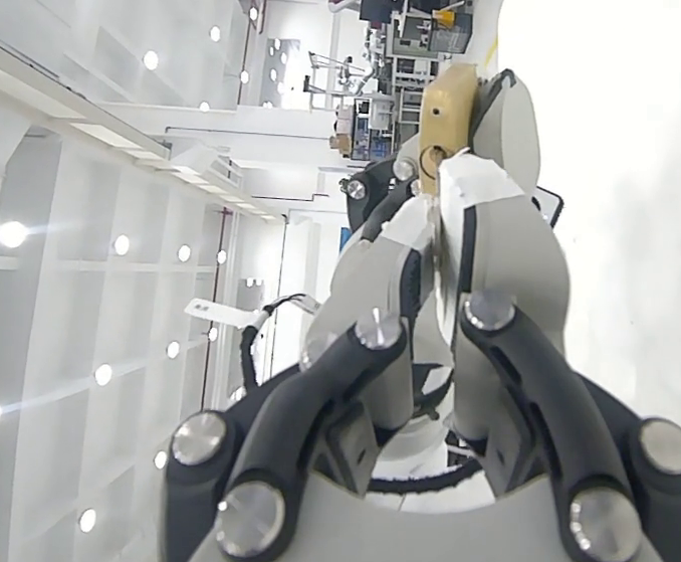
Between point (324, 214) and point (660, 50), which is at greater depth?
Options: point (660, 50) | point (324, 214)
Answer:
point (324, 214)
Is point (14, 551) less than 2 metres from the camera?
Options: No | Yes
Answer:
No
What is the distance between the camera and point (6, 418)?
Options: 6.21 metres | 3.59 metres | 10.75 metres | 18.60 metres
Answer:
3.59 metres
Relative to the camera, is point (262, 237) farther off than point (557, 132)?
Options: Yes | No
Answer:
Yes
Roughly how far is point (660, 50) from point (246, 233) in the actual scene?
Options: 3.11 metres | 0.79 metres | 1.56 metres | 6.18 metres
Answer:
6.18 metres
Compute the depth of point (246, 233) in camera coordinates.
Options: 2.93 metres | 6.25 metres
Answer:
6.25 metres
Roughly how far is point (262, 237) from point (6, 418) in the actual scene?
Options: 3.27 metres | 1.96 metres
Answer:
3.27 metres
